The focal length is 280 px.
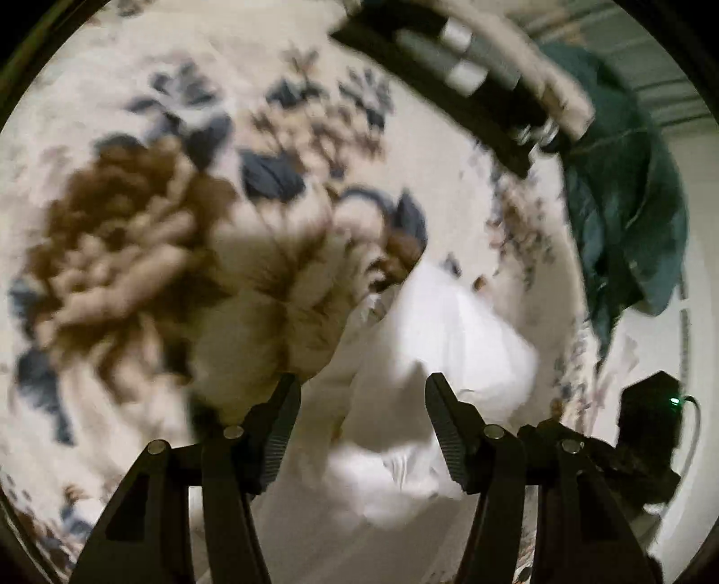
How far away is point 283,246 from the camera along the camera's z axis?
0.529 feet

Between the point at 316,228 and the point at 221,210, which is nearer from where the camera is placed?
the point at 221,210

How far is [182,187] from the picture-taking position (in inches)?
4.97

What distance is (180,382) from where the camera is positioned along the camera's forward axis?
0.125m

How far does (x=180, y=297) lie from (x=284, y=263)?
0.217ft

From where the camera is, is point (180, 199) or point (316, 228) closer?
point (180, 199)

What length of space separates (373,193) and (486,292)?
163 mm

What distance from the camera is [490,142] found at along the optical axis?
0.298 meters

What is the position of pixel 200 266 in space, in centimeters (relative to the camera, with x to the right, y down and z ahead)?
(-9.0, -2.1, 13.3)

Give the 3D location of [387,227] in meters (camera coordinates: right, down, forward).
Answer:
(0.020, -0.060, 0.207)

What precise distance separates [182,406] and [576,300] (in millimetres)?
621

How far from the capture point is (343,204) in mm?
187

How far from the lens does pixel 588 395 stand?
48.7 cm

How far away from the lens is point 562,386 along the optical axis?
0.387m

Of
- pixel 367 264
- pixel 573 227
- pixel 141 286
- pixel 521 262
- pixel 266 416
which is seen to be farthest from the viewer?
pixel 573 227

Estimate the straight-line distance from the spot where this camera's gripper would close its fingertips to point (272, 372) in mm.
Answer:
58

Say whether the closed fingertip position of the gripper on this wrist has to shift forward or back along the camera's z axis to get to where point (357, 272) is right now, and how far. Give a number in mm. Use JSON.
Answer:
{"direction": "forward", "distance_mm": 58}

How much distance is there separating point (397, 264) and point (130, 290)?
183 mm

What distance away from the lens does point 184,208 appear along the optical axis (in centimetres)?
12.7

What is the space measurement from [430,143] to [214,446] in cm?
30.2

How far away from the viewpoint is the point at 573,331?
0.415 metres

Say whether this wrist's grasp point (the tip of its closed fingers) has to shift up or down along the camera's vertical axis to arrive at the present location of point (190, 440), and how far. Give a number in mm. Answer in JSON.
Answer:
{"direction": "down", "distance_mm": 46}

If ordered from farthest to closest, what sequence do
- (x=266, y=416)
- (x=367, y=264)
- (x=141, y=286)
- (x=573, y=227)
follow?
1. (x=573, y=227)
2. (x=367, y=264)
3. (x=141, y=286)
4. (x=266, y=416)

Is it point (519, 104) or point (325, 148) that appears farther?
point (519, 104)

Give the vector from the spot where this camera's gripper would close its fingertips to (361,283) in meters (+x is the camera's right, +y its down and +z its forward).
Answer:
(0.000, -0.049, 0.059)

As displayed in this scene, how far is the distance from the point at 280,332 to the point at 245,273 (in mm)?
40

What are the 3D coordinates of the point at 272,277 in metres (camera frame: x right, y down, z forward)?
(-0.053, -0.016, 0.158)
